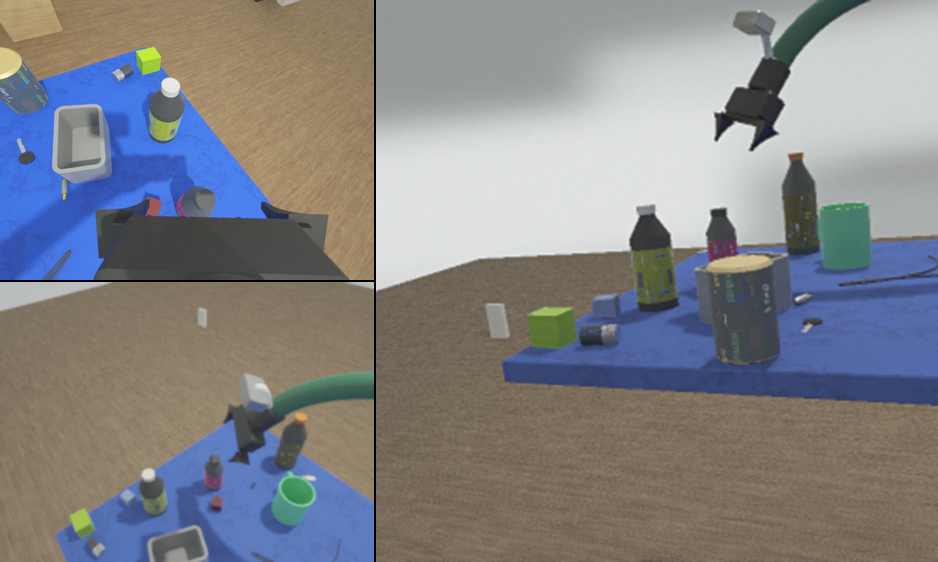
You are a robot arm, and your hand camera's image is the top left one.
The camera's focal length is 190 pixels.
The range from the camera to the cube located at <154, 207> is 14 inches.
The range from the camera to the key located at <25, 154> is 14 inches.
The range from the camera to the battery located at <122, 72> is 18 inches.
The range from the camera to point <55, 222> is 13 inches.
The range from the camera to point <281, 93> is 64 inches.
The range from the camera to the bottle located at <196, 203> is 11 inches.
